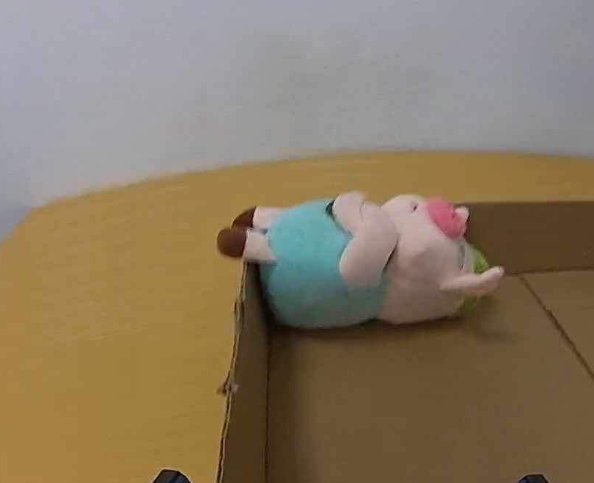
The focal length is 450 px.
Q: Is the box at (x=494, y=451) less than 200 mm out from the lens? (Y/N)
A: N
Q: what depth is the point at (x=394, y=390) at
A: 293 mm
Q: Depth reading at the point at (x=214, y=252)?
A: 523 mm
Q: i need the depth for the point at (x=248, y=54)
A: 760 mm
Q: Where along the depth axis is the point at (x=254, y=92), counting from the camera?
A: 791 mm
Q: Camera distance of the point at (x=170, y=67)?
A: 760 mm
